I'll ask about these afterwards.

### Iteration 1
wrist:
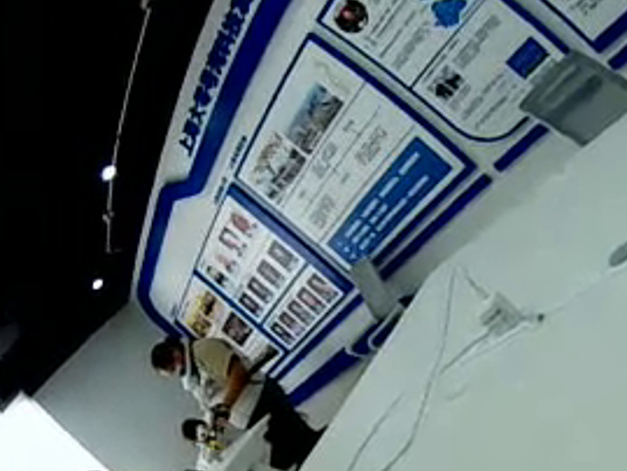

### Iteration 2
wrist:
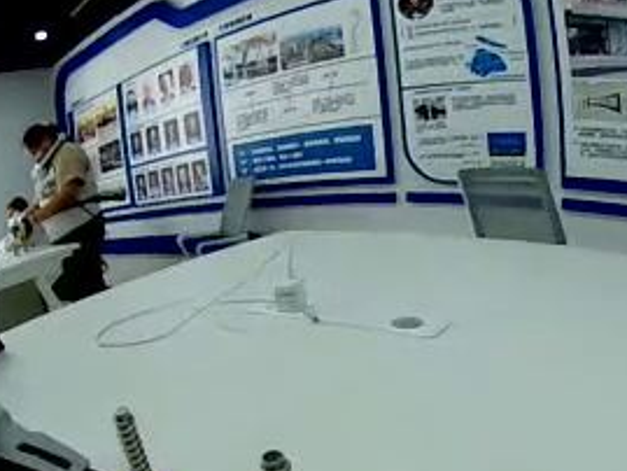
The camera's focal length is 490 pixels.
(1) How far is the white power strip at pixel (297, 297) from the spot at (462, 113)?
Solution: Estimated: 1.86 metres.
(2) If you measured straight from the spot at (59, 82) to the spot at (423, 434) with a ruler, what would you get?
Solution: They're about 5.22 metres apart.
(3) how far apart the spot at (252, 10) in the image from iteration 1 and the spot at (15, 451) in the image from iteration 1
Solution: It's about 4.18 metres.
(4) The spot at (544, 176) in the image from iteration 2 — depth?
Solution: The spot at (544, 176) in the image from iteration 2 sits about 1.69 metres away.
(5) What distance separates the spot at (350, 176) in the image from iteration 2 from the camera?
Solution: The camera is 2.66 metres from the spot at (350, 176) in the image from iteration 2.
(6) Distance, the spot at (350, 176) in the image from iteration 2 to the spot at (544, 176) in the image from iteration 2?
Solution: Looks like 1.17 metres.
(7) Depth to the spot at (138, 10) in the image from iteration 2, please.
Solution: Approximately 3.47 metres.
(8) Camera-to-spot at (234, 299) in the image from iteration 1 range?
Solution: Looks like 4.01 metres.
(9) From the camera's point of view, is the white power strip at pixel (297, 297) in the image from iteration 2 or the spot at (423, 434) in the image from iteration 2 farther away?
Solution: Farther: the white power strip at pixel (297, 297) in the image from iteration 2
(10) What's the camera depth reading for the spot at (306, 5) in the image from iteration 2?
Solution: Around 2.60 metres.
